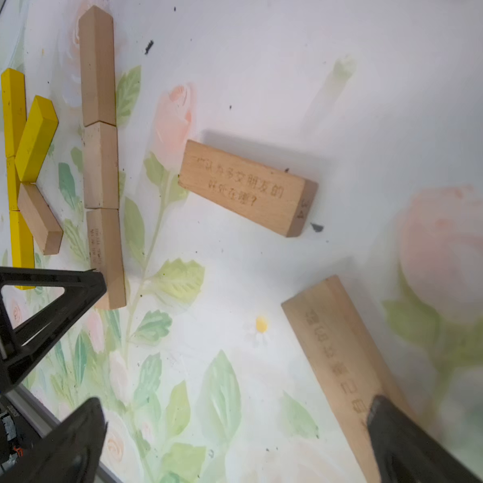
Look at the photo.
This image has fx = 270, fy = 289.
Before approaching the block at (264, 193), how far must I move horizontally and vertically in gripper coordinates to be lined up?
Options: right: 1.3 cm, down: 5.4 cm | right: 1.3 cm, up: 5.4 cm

right: 1.3 cm, up: 5.4 cm

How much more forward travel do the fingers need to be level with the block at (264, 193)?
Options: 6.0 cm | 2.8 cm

6.0 cm

